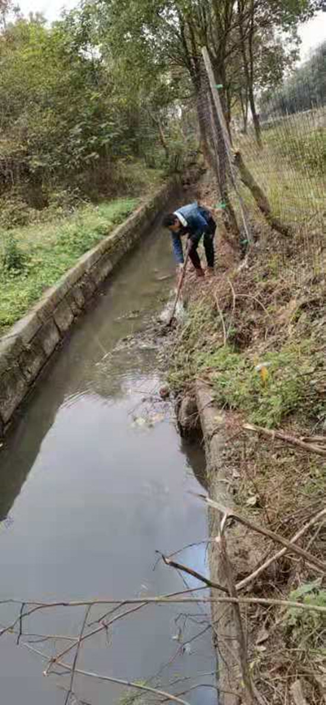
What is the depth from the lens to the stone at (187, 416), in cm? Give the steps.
Edge pixels: (186, 395), (190, 436)
Physical size across the line of sight: about 36.4 cm
Size in pixels = sqrt((190 - 186)^2 + (436 - 395)^2) = 41 px
Focal length: about 580 px
Distance = focal length * physical size / size in pixels = 580 * 36.4 / 41 = 514.9 cm
